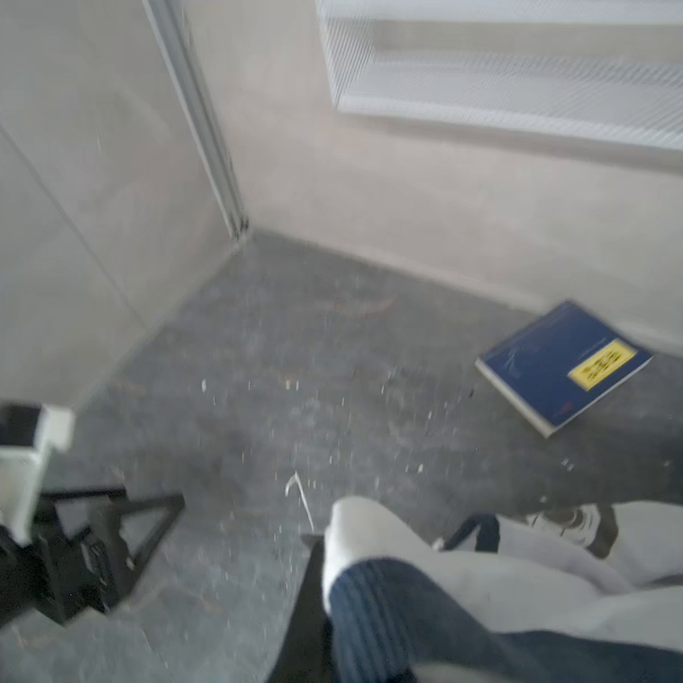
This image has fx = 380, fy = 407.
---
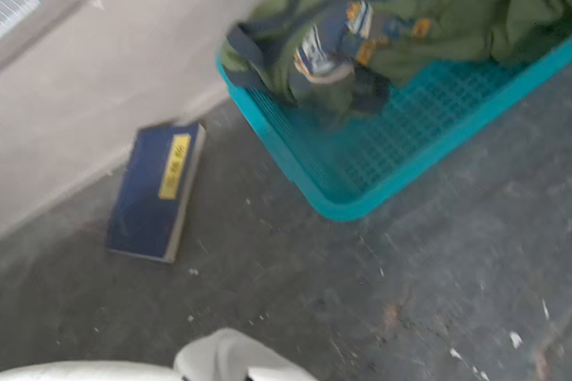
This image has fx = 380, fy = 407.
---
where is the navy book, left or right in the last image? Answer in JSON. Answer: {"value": "left"}
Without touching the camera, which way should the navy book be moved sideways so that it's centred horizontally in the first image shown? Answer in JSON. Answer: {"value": "left"}
